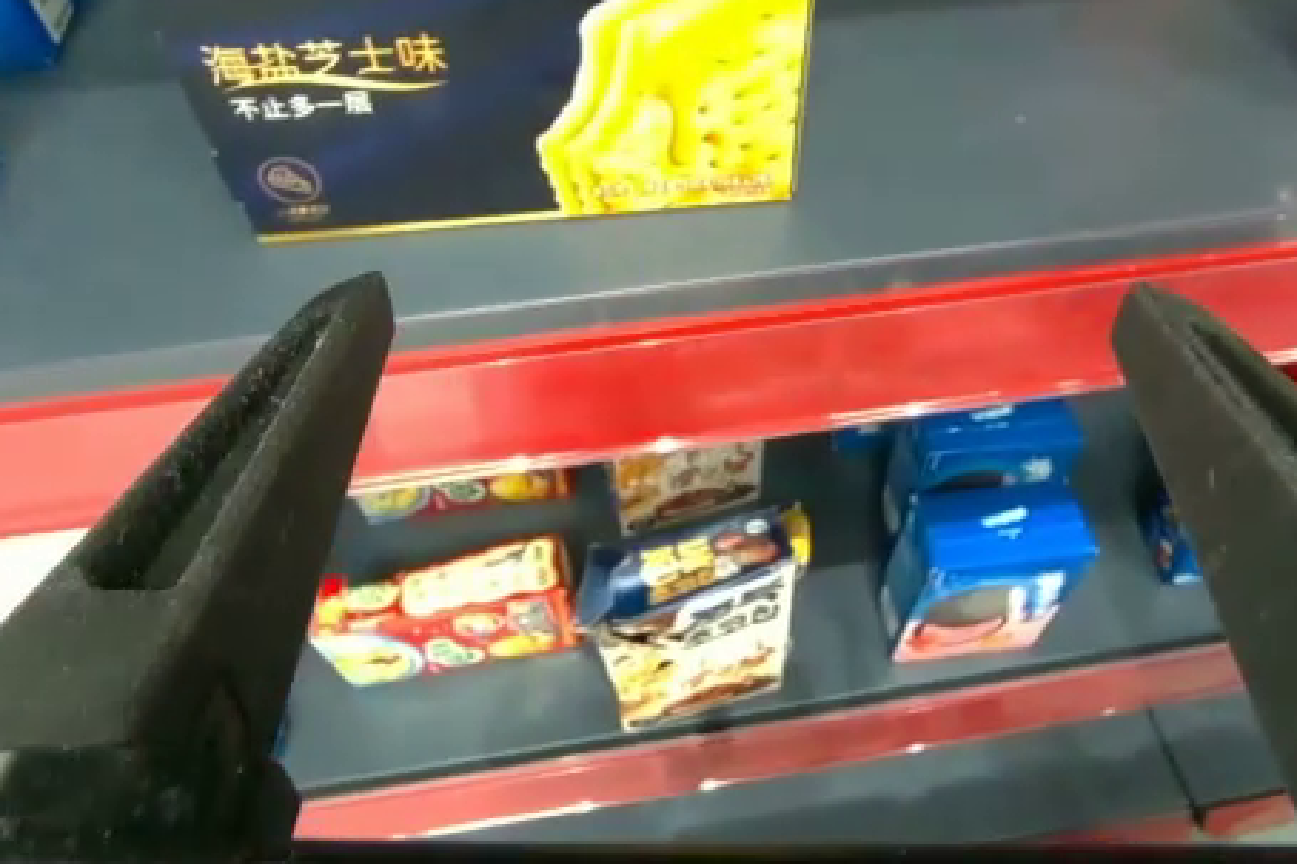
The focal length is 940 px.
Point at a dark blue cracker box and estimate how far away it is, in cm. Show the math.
Position in the image: (993, 560)
Edges: (884, 582), (1093, 559)
Apparent size = sqrt((1093 - 884)^2 + (582 - 559)^2) = 210 px
Real size: about 11.8 cm
Depth = focal length * real size / apparent size = 940 * 11.8 / 210 = 52.8 cm
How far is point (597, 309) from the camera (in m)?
0.252
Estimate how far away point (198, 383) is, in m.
0.249
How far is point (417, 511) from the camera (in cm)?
64.1
